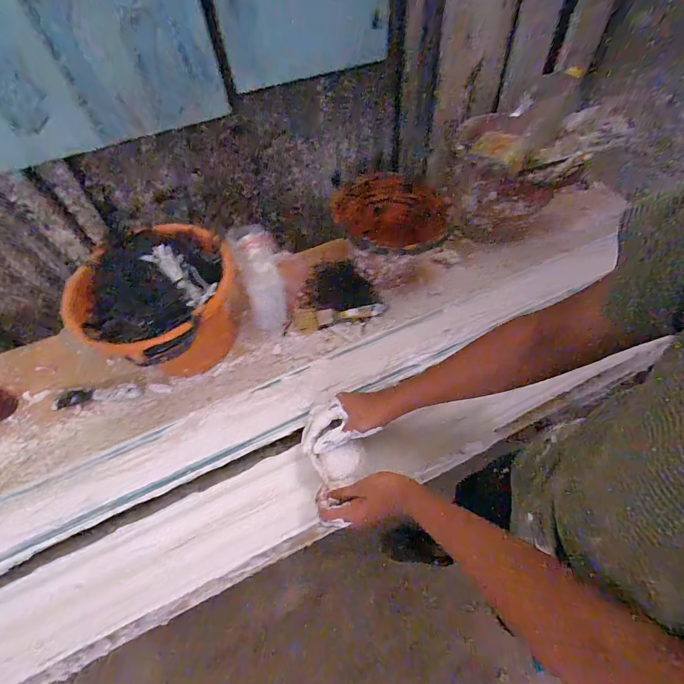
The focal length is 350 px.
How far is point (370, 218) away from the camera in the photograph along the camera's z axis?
654mm

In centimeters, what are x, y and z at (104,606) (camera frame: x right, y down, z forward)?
(-32.5, 36.1, 47.5)

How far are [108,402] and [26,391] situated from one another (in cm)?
17.1

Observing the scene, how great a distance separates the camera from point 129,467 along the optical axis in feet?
1.87

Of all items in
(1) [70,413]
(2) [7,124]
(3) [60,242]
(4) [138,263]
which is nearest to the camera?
(4) [138,263]

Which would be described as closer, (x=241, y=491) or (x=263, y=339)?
(x=241, y=491)

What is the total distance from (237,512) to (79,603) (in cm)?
22.7

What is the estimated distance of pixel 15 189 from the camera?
91.5 centimetres

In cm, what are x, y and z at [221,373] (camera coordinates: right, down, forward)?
(-25.0, 6.6, 72.6)

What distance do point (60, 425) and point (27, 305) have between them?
0.80 metres

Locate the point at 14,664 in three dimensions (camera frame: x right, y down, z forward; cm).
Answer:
(-41.7, 41.0, 44.3)

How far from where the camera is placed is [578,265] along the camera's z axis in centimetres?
78.4

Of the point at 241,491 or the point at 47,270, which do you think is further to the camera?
the point at 47,270

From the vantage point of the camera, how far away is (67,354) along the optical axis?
0.72m

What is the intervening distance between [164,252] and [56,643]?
22.98 inches

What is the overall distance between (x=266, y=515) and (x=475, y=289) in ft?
2.08

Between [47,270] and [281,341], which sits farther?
[47,270]

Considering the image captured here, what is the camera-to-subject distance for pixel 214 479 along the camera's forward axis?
0.57 metres

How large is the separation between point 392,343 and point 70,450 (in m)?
0.64

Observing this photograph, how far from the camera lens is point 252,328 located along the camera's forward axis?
770 millimetres

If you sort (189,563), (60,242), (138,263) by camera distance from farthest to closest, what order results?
(60,242) > (138,263) > (189,563)

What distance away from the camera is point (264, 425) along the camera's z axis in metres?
0.61

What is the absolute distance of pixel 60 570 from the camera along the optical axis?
19.83 inches
